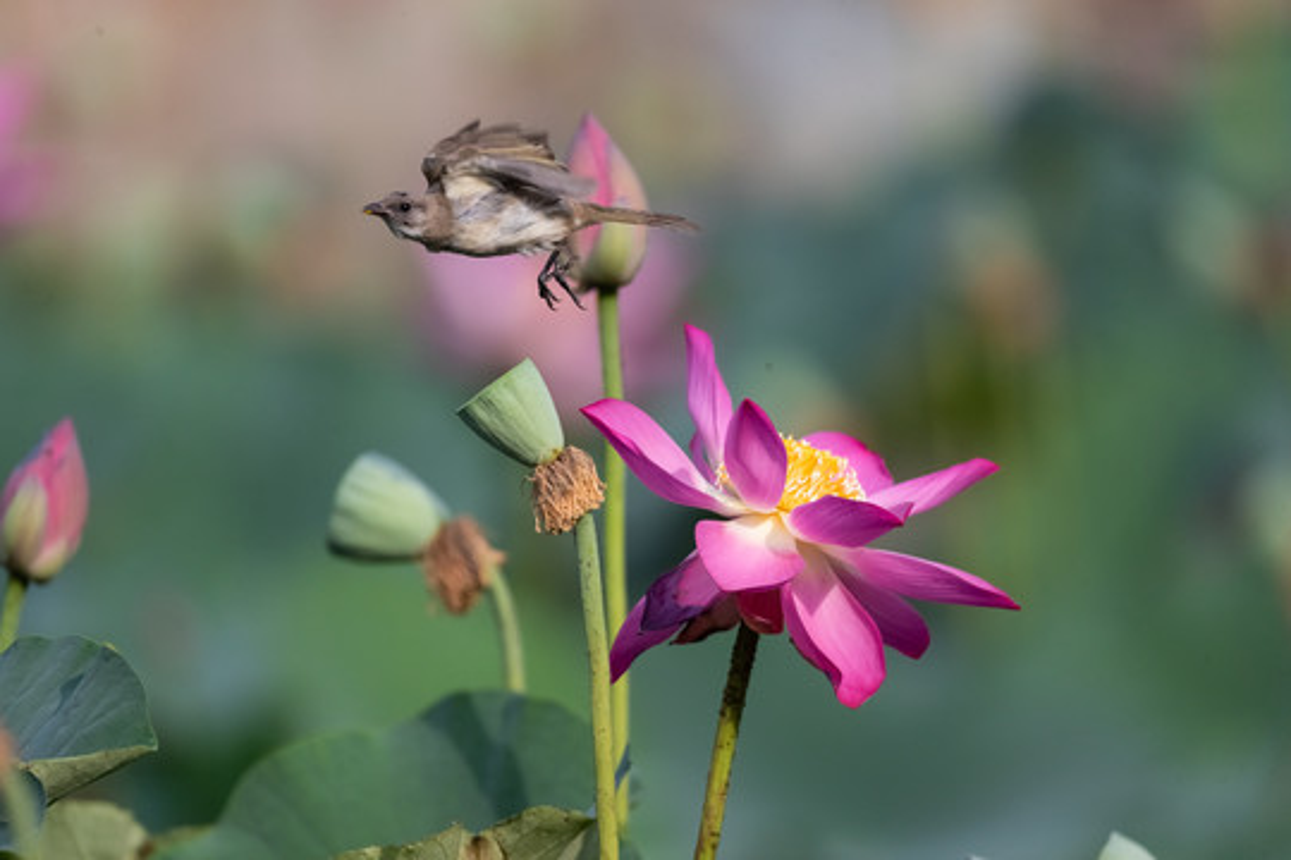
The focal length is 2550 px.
The longest visible dimension of the pink lotus flower seen at (785,533) is 0.22 m.
Measured across, the green lotus seed pod seen at (383,512) comes to 0.06 m.
The estimated width of the pink lotus bud seen at (610,189) is 0.04 m.
Side to side, the width of the green lotus stem seen at (615,524) is about 0.01 m.
